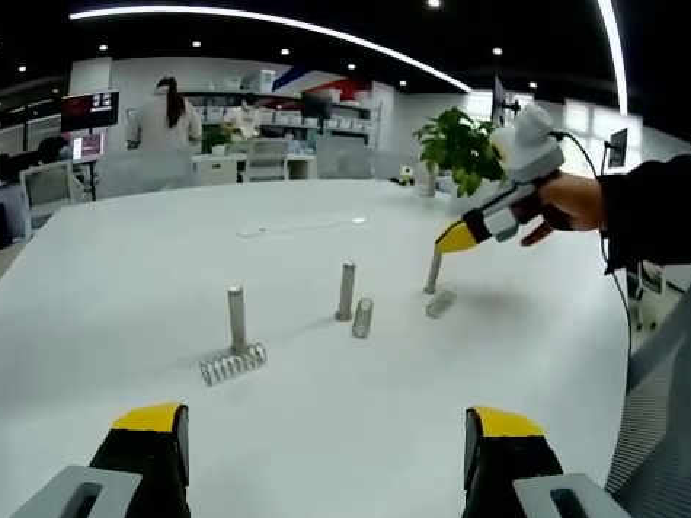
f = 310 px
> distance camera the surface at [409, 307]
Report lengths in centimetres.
33.3 centimetres.
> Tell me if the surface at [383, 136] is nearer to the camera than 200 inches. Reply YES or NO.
NO.
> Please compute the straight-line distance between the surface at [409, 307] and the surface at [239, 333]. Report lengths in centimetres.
roughly 18.8 centimetres
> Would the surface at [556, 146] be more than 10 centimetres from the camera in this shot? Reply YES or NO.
YES.
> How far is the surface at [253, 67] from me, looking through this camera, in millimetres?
It's roughly 4984 millimetres from the lens.
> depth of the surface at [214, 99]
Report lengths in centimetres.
466.0 centimetres, roughly.
